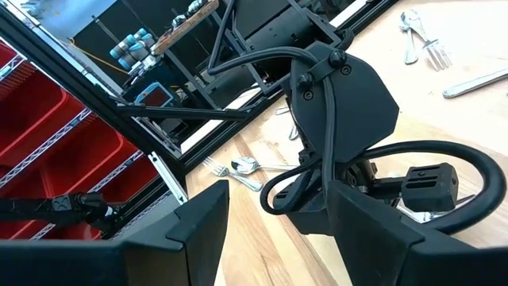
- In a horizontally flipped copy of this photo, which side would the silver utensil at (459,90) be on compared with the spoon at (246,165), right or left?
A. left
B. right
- A
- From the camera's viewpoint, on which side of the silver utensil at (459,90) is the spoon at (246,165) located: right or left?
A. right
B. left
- B
